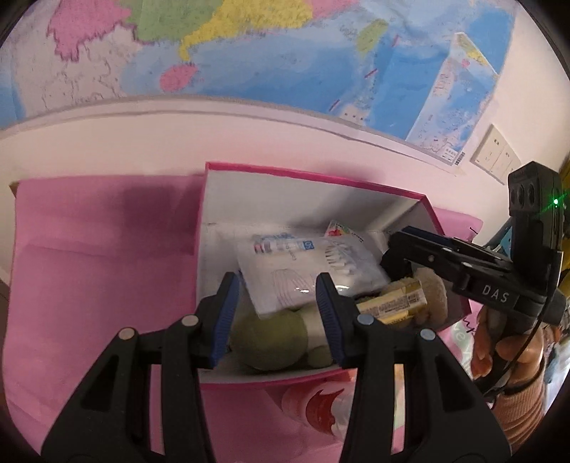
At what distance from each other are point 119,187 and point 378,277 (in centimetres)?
30.7

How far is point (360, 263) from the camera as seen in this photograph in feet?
0.675

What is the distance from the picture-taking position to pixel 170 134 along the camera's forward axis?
0.202 metres

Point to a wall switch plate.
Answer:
(497, 155)

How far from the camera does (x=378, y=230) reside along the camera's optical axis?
31.0 centimetres

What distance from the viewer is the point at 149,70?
0.141 metres

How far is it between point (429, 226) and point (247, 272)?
238 millimetres

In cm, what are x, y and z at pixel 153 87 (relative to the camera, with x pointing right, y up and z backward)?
(-11.8, 13.1, -15.6)

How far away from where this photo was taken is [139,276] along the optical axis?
0.206m

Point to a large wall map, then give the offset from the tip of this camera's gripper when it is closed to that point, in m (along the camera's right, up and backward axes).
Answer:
[249,46], offset (-0.023, 0.188, -0.013)

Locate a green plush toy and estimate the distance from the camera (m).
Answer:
[271,338], 0.149 m

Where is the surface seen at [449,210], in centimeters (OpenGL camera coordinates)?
(36.3, 2.8, -35.4)

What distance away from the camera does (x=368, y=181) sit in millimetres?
289

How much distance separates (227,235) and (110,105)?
20.5 cm

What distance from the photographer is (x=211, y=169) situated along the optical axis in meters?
0.185

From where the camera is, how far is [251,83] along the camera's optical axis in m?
0.173

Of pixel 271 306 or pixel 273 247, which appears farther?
pixel 273 247

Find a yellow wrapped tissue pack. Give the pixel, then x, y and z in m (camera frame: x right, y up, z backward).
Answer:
[392, 303], at (0.093, -0.063, -0.149)

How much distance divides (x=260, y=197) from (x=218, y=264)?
8.5 cm

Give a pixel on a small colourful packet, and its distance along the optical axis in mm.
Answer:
[342, 232], 260 mm

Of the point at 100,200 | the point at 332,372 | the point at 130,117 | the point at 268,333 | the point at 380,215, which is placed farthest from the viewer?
the point at 380,215

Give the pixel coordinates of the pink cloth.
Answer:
[89, 267]

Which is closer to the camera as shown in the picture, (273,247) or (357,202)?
(273,247)
